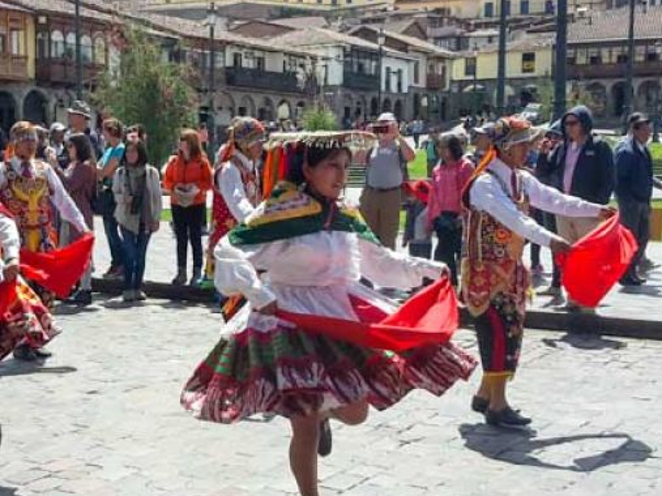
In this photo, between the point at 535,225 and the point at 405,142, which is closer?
the point at 535,225

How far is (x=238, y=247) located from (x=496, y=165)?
2.46m

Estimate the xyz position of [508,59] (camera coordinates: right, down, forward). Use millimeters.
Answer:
(12822, -13736, 80094)

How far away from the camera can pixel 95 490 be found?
508 centimetres

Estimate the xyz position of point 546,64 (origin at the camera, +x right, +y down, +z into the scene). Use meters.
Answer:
(15.25, -13.10, 78.81)

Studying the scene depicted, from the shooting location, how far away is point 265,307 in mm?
4232

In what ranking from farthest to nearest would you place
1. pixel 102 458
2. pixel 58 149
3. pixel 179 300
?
pixel 58 149 > pixel 179 300 > pixel 102 458

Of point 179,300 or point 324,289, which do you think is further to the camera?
point 179,300

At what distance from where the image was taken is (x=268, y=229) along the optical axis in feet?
14.7

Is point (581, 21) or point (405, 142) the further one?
point (581, 21)

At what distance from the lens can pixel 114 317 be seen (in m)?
10.2

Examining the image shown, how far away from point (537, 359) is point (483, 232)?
226 cm

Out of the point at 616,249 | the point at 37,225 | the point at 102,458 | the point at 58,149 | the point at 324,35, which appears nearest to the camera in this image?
the point at 102,458

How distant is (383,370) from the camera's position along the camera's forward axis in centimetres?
436

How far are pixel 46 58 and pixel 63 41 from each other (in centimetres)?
150

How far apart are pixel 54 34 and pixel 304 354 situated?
155ft

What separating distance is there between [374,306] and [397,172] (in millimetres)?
6930

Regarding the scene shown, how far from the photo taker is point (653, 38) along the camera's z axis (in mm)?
74782

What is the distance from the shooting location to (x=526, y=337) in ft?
30.8

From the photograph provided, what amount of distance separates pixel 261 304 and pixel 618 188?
8.09 meters

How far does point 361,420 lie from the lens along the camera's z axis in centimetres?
446

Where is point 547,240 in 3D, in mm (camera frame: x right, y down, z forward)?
(1160, -43, 6016)

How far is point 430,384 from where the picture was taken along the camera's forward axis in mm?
4450
